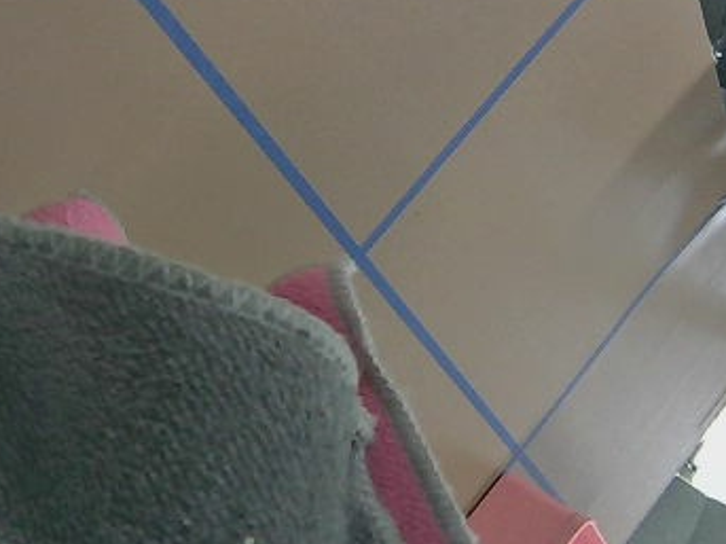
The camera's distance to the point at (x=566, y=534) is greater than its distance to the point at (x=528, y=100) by 17.7 centimeters.
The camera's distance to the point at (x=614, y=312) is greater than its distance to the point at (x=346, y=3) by 42.3 centimeters.
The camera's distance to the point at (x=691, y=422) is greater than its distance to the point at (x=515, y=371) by 35.8 centimeters.
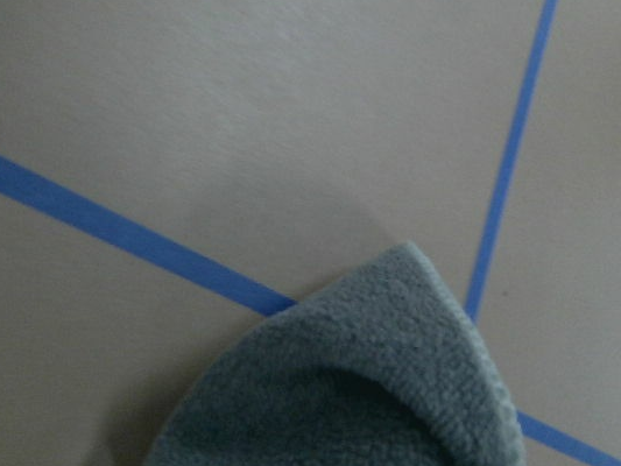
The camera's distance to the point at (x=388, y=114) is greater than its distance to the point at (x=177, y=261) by 5.6 centimeters.
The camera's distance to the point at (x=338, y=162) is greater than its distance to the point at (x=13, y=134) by 6.2 centimeters.
